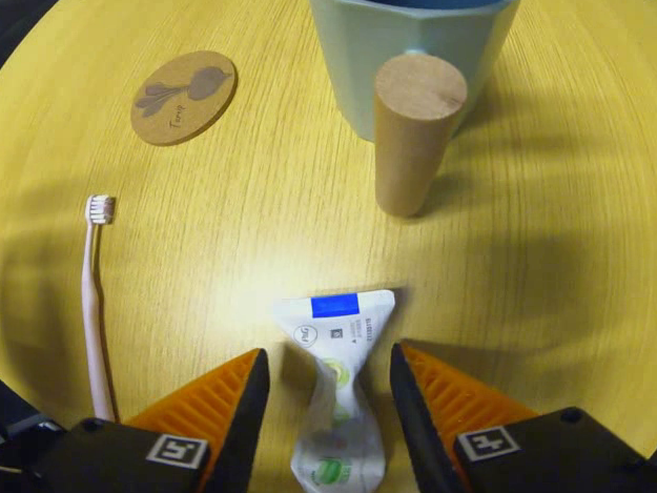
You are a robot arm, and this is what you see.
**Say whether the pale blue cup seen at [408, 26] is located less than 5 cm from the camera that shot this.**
no

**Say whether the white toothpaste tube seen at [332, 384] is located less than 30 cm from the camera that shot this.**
yes

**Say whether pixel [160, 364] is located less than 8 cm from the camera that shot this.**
no

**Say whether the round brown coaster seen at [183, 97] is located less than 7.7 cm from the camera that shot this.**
no

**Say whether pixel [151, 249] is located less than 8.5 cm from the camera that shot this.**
no

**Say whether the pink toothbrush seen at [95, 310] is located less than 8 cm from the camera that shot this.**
no

